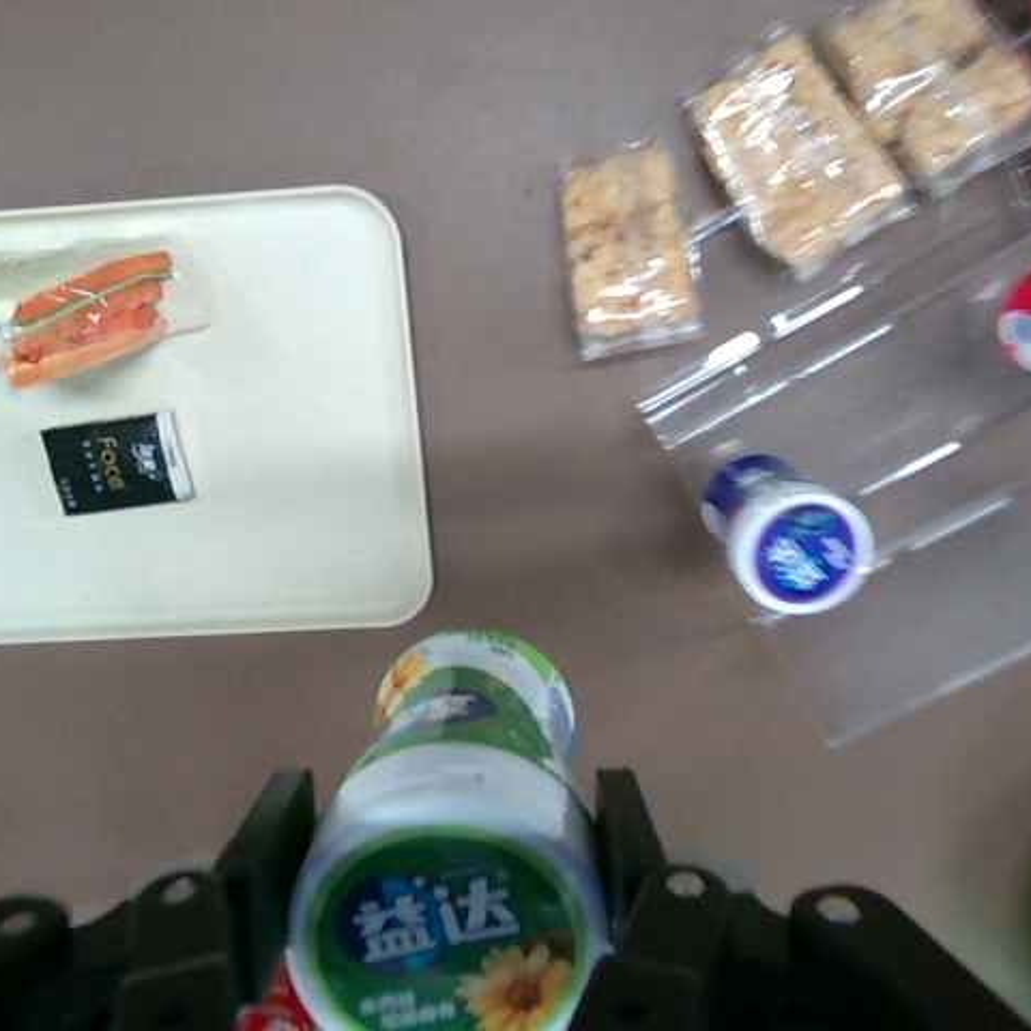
the packet at [791, 155] longest dimension (cm) = 11.4
greater camera distance (the tray at [291, 396], the packet at [791, 155]) = tray
